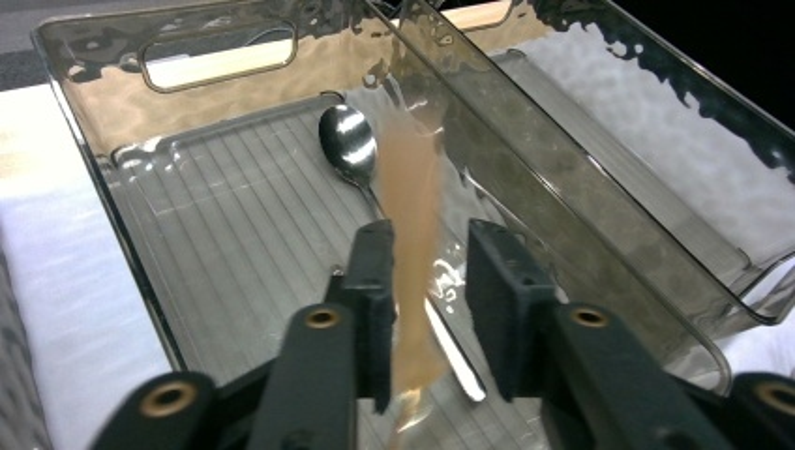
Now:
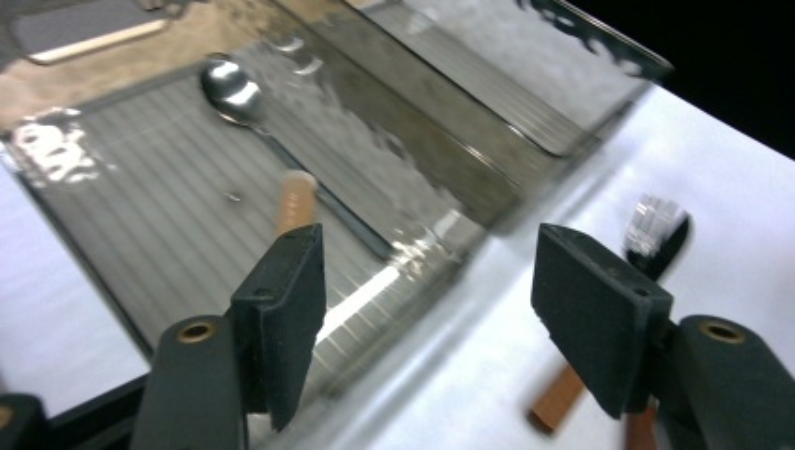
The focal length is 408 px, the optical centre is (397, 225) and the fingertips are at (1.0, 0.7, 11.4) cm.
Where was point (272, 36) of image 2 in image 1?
[400, 84]
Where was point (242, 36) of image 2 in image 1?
[365, 78]
